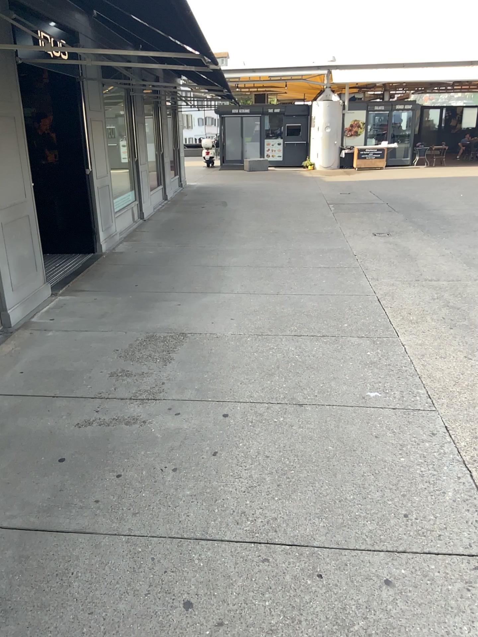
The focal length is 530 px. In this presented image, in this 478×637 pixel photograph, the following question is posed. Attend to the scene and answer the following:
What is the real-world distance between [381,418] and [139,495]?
143cm

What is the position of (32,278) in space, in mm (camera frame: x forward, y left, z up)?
(4746, 1837, 293)

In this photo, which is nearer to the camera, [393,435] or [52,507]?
[52,507]

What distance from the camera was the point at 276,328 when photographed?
4.36 m

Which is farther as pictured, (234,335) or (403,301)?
(403,301)

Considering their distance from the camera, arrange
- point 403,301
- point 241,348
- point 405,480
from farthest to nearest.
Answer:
1. point 403,301
2. point 241,348
3. point 405,480

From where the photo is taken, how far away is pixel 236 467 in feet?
8.47

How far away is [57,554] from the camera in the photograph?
6.71ft

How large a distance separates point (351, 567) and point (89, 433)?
5.12 ft

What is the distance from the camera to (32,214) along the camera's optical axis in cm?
483

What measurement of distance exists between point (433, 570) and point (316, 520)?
479 mm

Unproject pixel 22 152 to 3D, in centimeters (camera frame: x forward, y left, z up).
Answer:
(470, 191, 141)

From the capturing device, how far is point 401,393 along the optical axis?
3.31 m

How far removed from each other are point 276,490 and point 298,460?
0.88ft

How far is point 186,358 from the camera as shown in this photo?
12.6 ft

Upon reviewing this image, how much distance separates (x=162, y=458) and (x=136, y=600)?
85 centimetres

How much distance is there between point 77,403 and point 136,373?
1.68 feet

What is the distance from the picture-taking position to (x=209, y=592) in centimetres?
187

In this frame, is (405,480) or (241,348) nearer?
(405,480)

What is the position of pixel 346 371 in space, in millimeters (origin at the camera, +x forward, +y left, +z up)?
(3629, -738, -405)

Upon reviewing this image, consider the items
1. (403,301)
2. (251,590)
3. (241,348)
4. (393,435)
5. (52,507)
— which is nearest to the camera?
(251,590)

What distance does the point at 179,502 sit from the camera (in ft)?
7.64

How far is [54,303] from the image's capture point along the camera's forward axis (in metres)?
4.96
